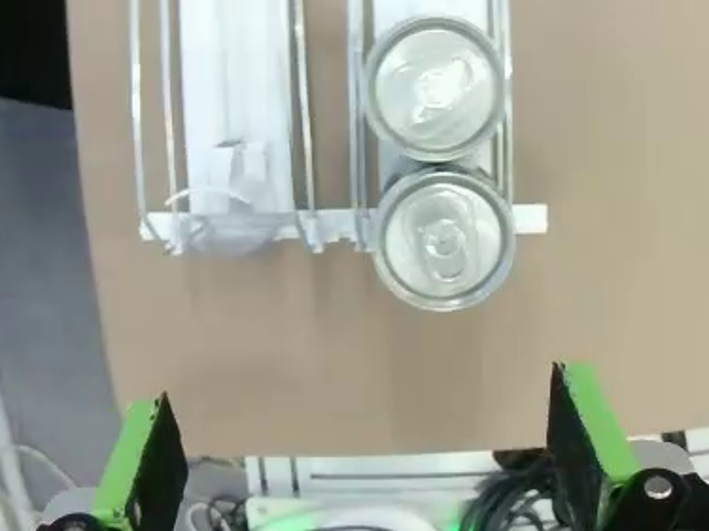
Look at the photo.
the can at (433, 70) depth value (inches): 10
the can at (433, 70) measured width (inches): 2
